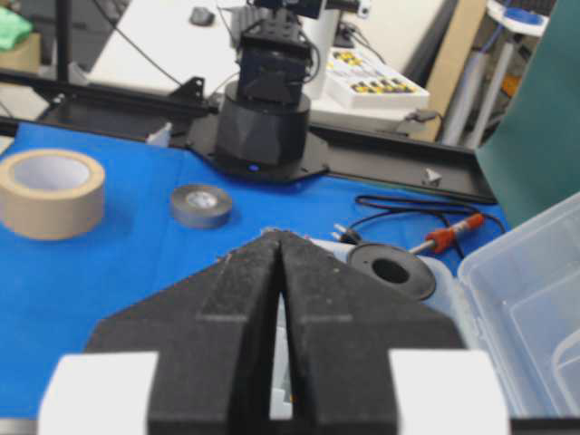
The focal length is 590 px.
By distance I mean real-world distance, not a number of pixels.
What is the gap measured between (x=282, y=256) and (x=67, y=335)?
0.42 meters

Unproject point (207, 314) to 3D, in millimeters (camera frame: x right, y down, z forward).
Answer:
(-12, 14, 91)

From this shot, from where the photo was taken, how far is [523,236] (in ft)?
1.63

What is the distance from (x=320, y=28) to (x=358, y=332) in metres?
0.93

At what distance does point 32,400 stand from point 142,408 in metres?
0.42

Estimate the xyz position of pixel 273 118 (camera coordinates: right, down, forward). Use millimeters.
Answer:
(-17, -137, 750)

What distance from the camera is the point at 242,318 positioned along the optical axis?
0.09 meters

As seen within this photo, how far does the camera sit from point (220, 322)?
9.0 cm

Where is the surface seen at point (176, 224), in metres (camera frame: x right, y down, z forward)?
(-0.124, -0.002, 0.667)

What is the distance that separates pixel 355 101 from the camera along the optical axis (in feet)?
3.58

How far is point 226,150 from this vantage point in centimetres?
80.1

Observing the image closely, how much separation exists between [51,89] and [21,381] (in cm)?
65.1

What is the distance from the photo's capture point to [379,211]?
29.27 inches

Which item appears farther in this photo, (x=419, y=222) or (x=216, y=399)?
(x=419, y=222)

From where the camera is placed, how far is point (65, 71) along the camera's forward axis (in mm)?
1001

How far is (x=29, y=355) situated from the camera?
1.568ft

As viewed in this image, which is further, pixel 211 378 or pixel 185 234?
pixel 185 234

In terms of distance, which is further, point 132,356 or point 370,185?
point 370,185

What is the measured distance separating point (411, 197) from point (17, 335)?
51.0cm

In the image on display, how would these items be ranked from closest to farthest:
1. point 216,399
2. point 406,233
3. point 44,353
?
point 216,399, point 44,353, point 406,233

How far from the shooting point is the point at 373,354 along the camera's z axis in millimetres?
79

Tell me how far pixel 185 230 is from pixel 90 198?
0.352ft

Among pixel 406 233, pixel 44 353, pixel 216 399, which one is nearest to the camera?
pixel 216 399
